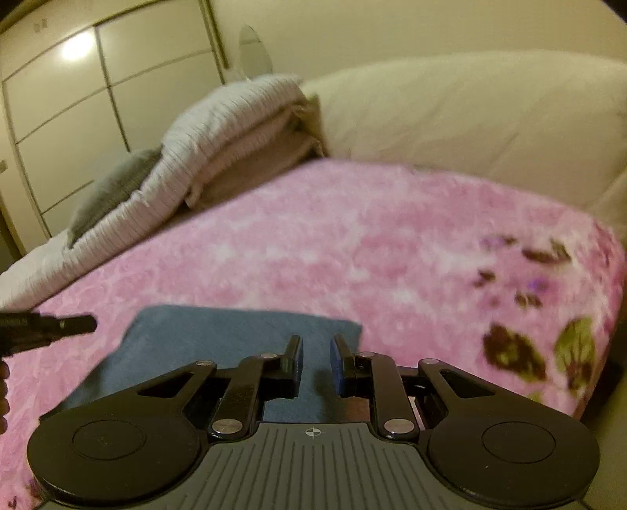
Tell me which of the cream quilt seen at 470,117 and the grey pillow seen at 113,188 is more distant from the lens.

the grey pillow

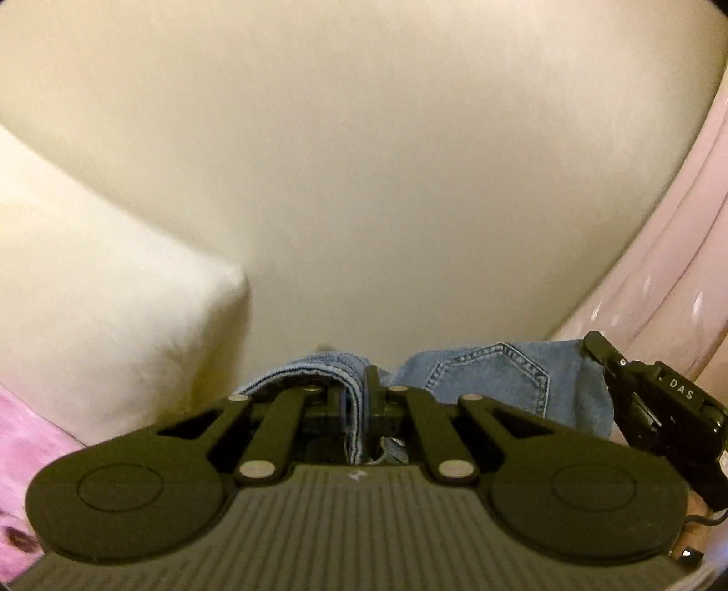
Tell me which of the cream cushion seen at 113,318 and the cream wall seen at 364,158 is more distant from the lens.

the cream wall

